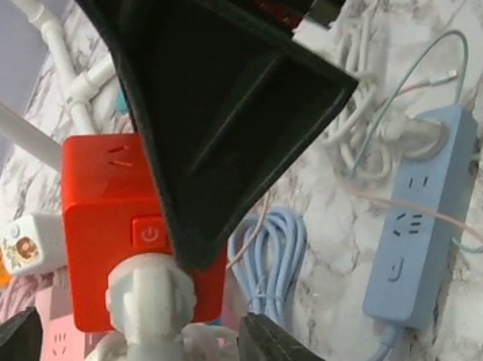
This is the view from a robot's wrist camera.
For the fingertips to be even with the red cube socket, the arm must advance 46 mm.
Relative to the jaws, the side-to-side position of the red cube socket is 11 mm left.
